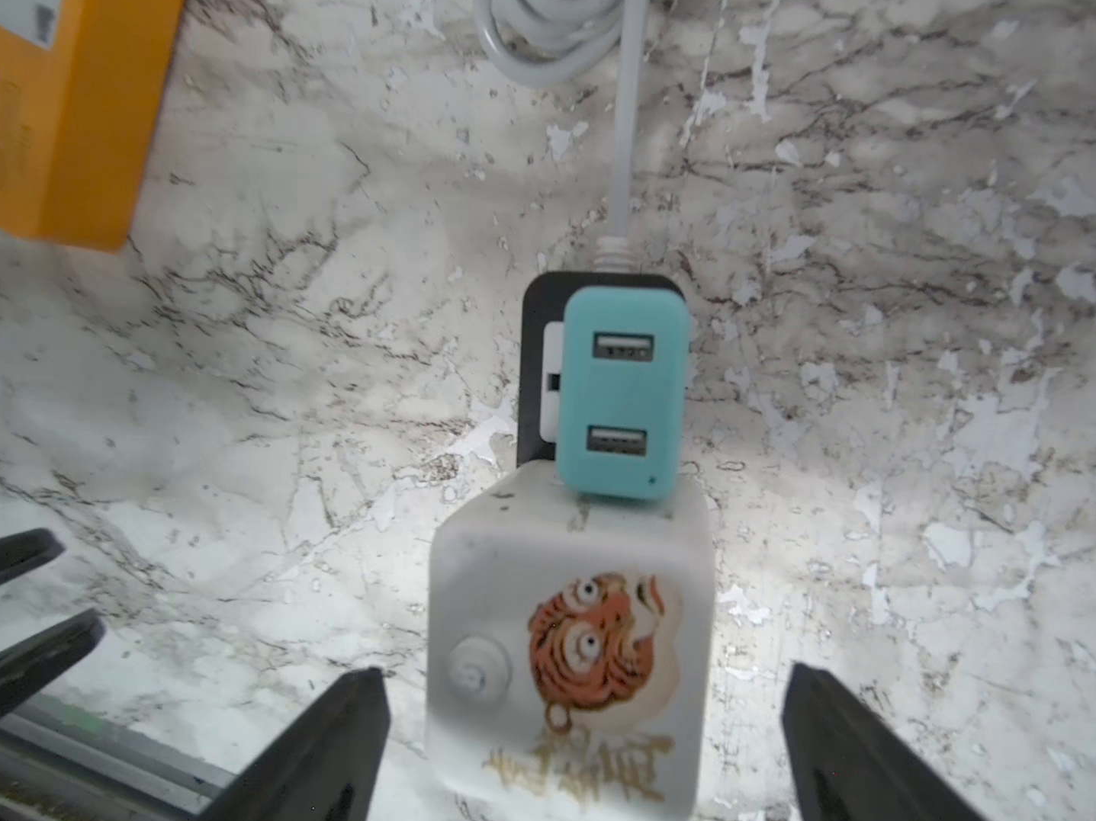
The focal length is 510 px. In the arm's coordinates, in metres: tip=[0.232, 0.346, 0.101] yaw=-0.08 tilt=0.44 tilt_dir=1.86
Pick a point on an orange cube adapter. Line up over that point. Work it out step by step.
Orange cube adapter: pixel (65, 27)
Going straight down, the gripper lands at: (573, 704)
Gap right in the image ≈ -0.182 m
Gap up in the image ≈ 0.165 m
Image right, in the arm's axes = (cos(yaw), sin(yaw)) = (cos(-0.08), sin(-0.08)) = (0.997, -0.080)
Image up, in the arm's axes = (-sin(yaw), cos(yaw)) = (0.080, 0.997)
Move = gap right * image right + gap up * image up = -0.182 * (0.997, -0.080) + 0.165 * (0.080, 0.997) = (-0.168, 0.179) m
Target = tip + move = (0.232, 0.346) + (-0.168, 0.179) = (0.064, 0.525) m
Length of the move = sqrt((-0.168)^2 + 0.179^2) = 0.245 m
Already lined up (within 0.02 m)? 0.245 >= 0.02, so no
